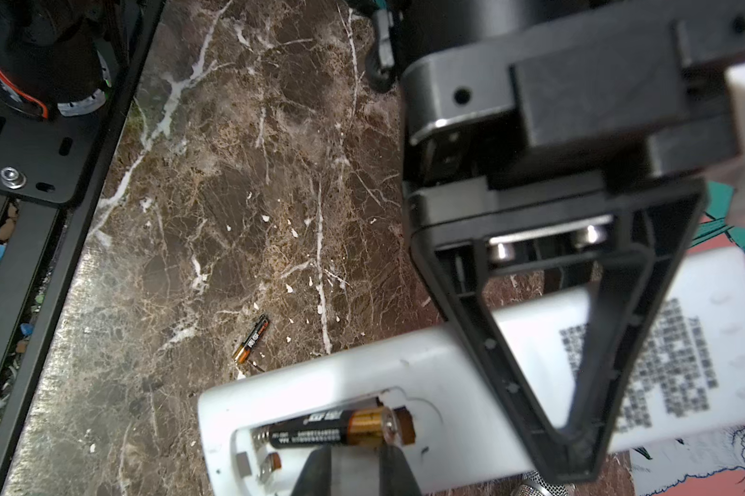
The planar move that aligns the end effector with the battery seen at (325, 428) is 0.8 centimetres to the left and 0.3 centimetres up.
The lateral offset of the white remote control seen at (394, 373) from the gripper fingertips is 1.4 centimetres to the right.
The end-effector-frame vertical offset from the gripper line to the white remote control seen at (394, 373) comes out to 1.7 centimetres up.
Only counting the approach direction, the white remote control seen at (394, 373) is forward of the fingertip plane by 1.8 centimetres.
